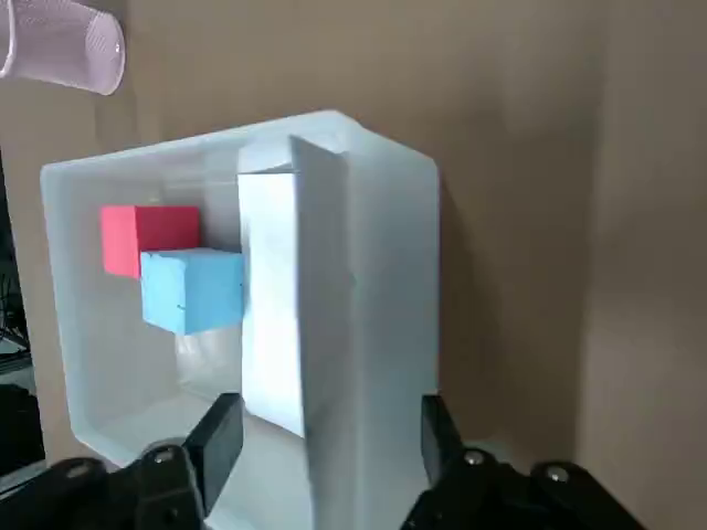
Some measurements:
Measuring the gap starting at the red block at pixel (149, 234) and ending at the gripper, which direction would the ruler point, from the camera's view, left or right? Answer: right
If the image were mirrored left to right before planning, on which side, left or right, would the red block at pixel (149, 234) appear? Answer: right
